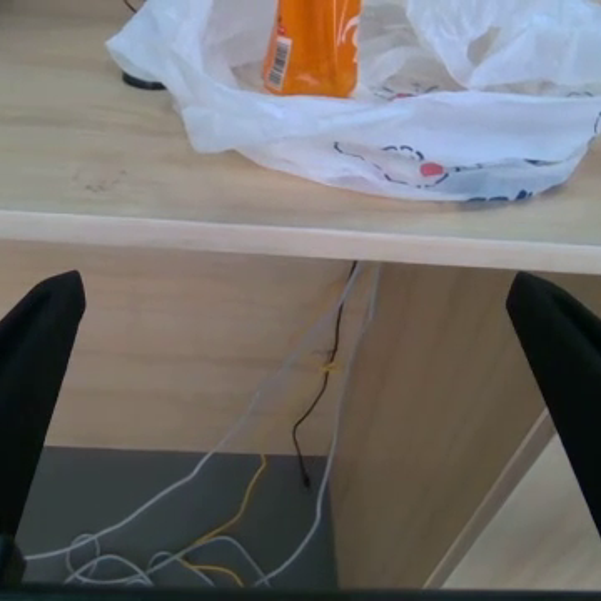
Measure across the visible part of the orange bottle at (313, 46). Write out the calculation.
True span ≈ 5.7 cm
Opposite edges: (270, 45), (357, 48)
Span in pixels = √((357 - 270)² + (48 - 45)²) = 87 px
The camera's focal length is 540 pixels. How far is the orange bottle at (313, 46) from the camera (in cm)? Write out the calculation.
Depth = focal length · true span / span in pixels = 540 · 5.7 / 87 = 35.4 cm
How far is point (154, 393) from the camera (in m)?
1.085
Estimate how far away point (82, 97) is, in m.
0.396
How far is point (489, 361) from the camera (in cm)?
49.2
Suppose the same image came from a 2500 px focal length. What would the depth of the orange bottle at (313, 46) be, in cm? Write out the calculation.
Depth = focal length · true span / span in pixels = 2500 · 5.7 / 87 = 163.8 cm
